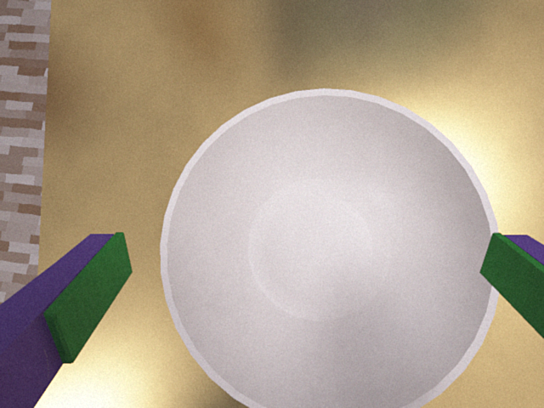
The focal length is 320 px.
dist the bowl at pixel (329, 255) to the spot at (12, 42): 57.8 in
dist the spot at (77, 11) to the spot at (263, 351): 9.1 in
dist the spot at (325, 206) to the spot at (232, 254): 2.1 in
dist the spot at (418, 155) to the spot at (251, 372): 4.7 in
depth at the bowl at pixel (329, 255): 6.4 in
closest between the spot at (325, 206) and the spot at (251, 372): The spot at (251, 372)
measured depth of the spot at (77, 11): 7.9 in
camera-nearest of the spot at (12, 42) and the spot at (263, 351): The spot at (263, 351)
